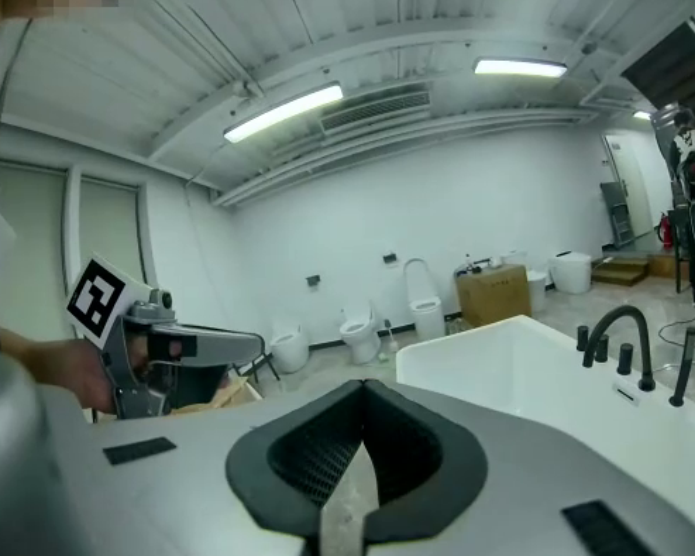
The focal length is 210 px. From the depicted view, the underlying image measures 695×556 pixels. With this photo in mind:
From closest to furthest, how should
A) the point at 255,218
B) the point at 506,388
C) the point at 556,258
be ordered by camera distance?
the point at 506,388 < the point at 556,258 < the point at 255,218

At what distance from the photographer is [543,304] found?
2015 millimetres

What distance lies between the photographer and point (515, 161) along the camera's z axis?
244.4 cm

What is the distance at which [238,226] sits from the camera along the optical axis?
3.419 meters

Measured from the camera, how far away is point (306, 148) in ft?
8.519

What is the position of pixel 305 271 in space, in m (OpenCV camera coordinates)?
(-0.642, -0.096, 3.217)

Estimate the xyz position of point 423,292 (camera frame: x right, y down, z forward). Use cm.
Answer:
(95.7, 18.8, 257.9)

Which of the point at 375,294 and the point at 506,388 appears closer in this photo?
the point at 506,388

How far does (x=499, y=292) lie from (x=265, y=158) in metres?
3.495

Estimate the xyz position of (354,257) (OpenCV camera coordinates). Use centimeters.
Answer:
(10.0, -29.5, 305.2)

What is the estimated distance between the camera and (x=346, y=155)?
2638mm

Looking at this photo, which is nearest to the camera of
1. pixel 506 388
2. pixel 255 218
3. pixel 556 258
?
pixel 506 388

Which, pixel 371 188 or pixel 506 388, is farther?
pixel 371 188

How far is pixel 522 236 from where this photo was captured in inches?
98.91

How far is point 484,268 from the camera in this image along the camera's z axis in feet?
7.609

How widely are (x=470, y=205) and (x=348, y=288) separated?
2.126m

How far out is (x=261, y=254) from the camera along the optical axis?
11.005 ft

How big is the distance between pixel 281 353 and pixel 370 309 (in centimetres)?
126.1

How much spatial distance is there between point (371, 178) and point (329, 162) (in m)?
0.680

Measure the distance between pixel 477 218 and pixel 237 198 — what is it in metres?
3.512

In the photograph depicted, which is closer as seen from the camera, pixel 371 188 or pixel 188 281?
pixel 188 281

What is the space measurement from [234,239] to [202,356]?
3661 mm

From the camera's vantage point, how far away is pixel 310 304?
3227 millimetres
